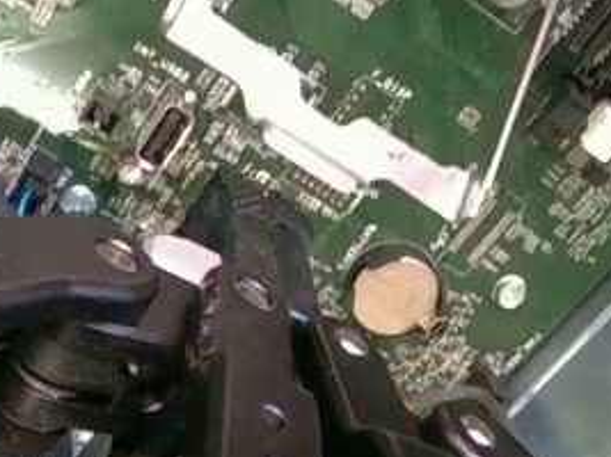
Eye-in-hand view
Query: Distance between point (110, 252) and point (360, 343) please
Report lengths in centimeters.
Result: It's about 4.3 centimeters.
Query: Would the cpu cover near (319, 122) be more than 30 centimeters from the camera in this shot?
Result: No.
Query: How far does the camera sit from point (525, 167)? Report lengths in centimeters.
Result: Somewhere near 20.6 centimeters.
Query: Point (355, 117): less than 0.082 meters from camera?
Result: No.
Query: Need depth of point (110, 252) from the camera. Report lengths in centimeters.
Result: I'd say 11.3 centimeters.
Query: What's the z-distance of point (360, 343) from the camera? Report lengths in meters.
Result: Maybe 0.136 meters.
